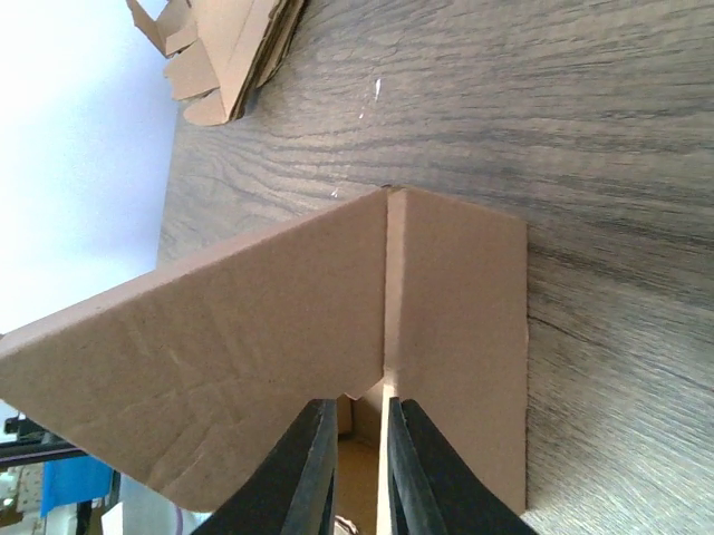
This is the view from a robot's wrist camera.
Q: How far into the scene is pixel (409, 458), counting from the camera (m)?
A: 0.070 metres
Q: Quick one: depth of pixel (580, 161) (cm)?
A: 14.0 centimetres
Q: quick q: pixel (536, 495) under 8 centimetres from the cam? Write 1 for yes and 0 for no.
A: 0
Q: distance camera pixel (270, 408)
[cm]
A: 9.9 centimetres
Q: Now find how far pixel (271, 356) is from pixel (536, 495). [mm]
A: 107 millimetres
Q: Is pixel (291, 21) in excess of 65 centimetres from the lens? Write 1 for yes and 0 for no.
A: 0
